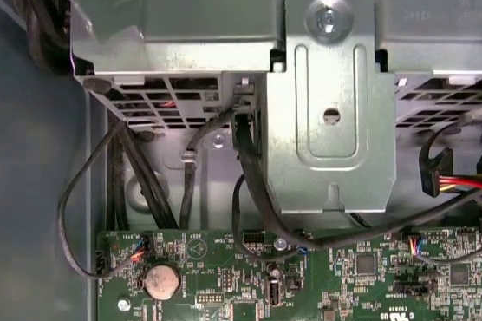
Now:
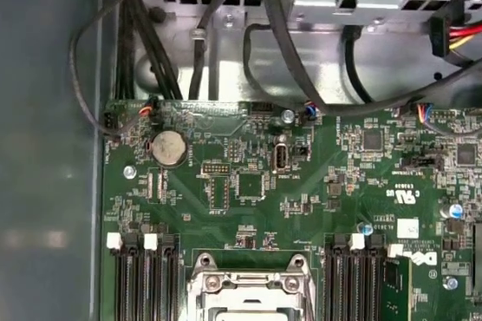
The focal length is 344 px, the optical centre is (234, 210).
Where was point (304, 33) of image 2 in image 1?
hidden
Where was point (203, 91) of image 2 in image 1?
[194, 212]
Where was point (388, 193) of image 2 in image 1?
[382, 316]
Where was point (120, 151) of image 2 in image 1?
[114, 284]
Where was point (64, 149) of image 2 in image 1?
[57, 316]
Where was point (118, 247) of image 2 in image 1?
out of view
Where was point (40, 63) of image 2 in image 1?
[28, 256]
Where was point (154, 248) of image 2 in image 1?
out of view
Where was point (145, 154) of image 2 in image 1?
[138, 287]
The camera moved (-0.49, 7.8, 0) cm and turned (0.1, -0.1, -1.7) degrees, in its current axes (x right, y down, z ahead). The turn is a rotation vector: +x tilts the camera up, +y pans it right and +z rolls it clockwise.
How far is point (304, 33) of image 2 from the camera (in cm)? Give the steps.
Match in image 1: hidden, so can't triangulate
Depth by eye: about 22.3 cm
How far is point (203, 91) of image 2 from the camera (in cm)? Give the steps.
Match in image 1: (194, 212)
Lens distortion: small
With the camera's turn undone = (194, 212) rotated by (-0.1, 0.1, 1.7) degrees = (195, 211)
Shift in y = 211 - 91 = 120 px
Pixels from centre = 211 - 210 = 1 px
Depth = (focal length * move down - pixels from centre * move ahead) / shift = (344 * 7.8 - 1 * 0) / 120 = (2683.2 - 0) / 120 = 2683.2 / 120 = 22.4 cm
